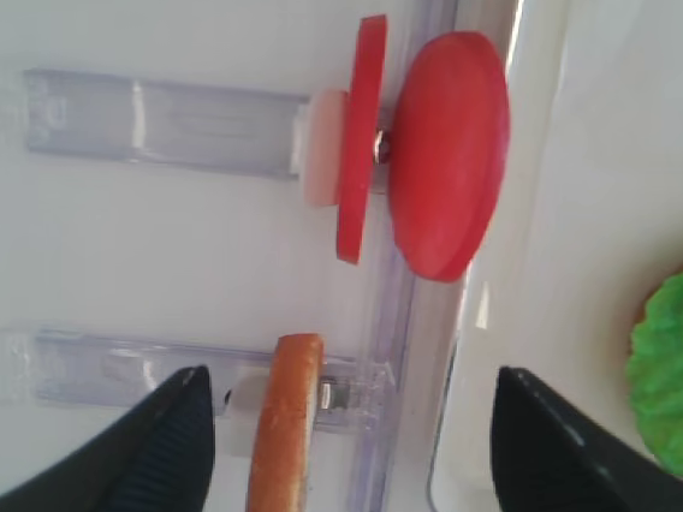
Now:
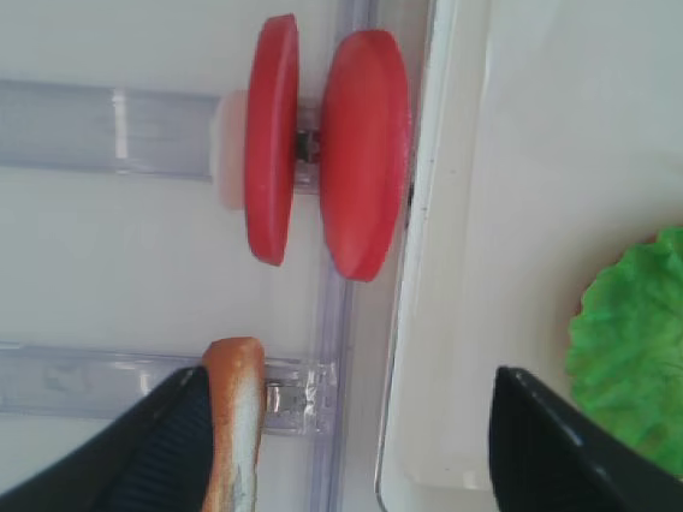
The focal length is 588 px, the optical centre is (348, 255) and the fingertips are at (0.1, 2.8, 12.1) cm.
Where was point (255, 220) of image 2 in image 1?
[348, 218]
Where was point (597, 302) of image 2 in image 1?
[660, 310]
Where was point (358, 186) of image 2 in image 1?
[450, 187]
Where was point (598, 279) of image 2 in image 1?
[664, 287]
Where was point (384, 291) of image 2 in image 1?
[442, 294]
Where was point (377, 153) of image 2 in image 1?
[475, 154]
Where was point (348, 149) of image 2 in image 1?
[436, 150]
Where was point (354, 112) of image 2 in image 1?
[445, 113]
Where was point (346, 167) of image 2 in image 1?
[434, 167]
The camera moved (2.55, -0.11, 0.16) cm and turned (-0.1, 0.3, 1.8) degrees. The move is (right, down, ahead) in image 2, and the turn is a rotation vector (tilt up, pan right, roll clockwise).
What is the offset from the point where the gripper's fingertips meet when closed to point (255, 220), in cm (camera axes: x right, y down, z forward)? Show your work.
In image 1: (348, 218)
Lens distortion: small
With the camera's turn undone = (348, 218) rotated by (0.1, -0.3, -1.8) degrees = (344, 217)
Disparity in x = 344 - 255 = 89 px
Pixels from centre = 344 - 348 = -4 px
Depth = (focal length × move right - pixels from centre × move ahead) / disparity = (588 × 2.55 - (-4) × 0.16) / 89 = (1499.4 - (-0.64)) / 89 = 1500.04 / 89 = 16.9 cm
Right of the camera = (x - centre x) × depth / focal length = (255 - 348) × 16.9 / 588 = -2.7 cm
Down from the camera = (y - centre y) × depth / focal length = (220 - 255) × 16.9 / 588 = -1.0 cm
Offset = (right, down, depth) - fingertips = (-2.7, -1.0, 16.9) - (0.1, 2.8, 12.1) = (-2.8, -3.8, 4.8) cm
Is that point where the fingertips would close? no
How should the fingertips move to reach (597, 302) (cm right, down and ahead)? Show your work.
In image 1: (660, 310)
Lens distortion: small
With the camera's turn undone = (660, 310) rotated by (0.1, -0.3, -1.8) degrees = (658, 299)
Disparity in x = 658 - 597 = 61 px
Pixels from centre = 658 - 348 = 310 px
Depth = (focal length × move right - pixels from centre × move ahead) / disparity = (588 × 2.55 - 310 × 0.16) / 61 = (1499.4 - 49.6) / 61 = 1449.8 / 61 = 23.8 cm
Right of the camera = (x - centre x) × depth / focal length = (597 - 348) × 23.8 / 588 = 10.1 cm
Down from the camera = (y - centre y) × depth / focal length = (302 - 255) × 23.8 / 588 = 1.9 cm
Offset = (right, down, depth) - fingertips = (10.1, 1.9, 23.8) - (0.1, 2.8, 12.1) = (10.0, -0.9, 11.7) cm
Is that point where the fingertips would close? no
